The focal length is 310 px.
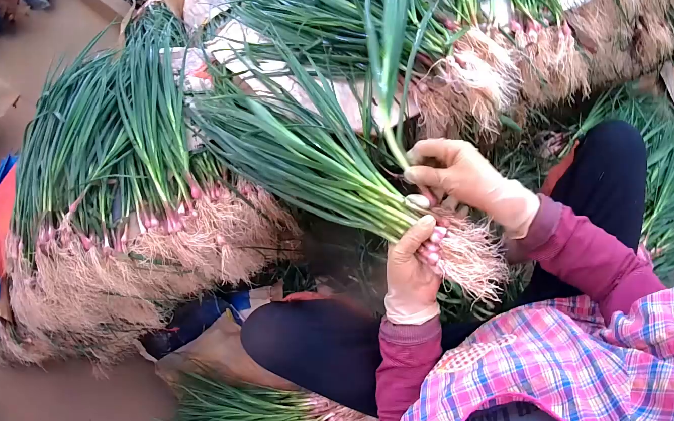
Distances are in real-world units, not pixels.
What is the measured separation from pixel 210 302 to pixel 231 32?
0.625 metres

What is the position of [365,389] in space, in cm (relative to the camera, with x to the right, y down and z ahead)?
(3.2, 26.1, 39.5)

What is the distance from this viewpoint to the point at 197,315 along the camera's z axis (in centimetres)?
71.3

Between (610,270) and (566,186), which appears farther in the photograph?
(566,186)

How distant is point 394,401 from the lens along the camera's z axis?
369 mm

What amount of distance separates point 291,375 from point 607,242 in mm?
463

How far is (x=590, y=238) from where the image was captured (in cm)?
27.7

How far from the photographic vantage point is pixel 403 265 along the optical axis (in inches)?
13.77

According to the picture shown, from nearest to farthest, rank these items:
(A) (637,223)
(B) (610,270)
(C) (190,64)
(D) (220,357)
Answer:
1. (B) (610,270)
2. (A) (637,223)
3. (C) (190,64)
4. (D) (220,357)

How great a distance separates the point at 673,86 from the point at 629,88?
14.28 inches

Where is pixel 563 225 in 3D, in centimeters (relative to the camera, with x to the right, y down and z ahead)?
(25.9, 2.0, 28.7)

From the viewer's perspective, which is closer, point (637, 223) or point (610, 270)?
point (610, 270)

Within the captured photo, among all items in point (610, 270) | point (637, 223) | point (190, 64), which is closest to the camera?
point (610, 270)

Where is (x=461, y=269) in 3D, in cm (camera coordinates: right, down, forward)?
(13.7, 6.7, 32.2)

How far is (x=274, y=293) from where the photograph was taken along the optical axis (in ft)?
2.426

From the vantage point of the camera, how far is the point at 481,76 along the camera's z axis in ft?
1.157

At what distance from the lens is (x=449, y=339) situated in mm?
662

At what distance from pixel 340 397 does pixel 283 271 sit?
40.8 cm

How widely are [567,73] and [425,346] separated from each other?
21.94 inches

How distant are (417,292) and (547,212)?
183 mm

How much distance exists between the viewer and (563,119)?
2.142 ft

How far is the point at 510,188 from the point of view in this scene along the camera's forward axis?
308mm

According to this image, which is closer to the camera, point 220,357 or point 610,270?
point 610,270
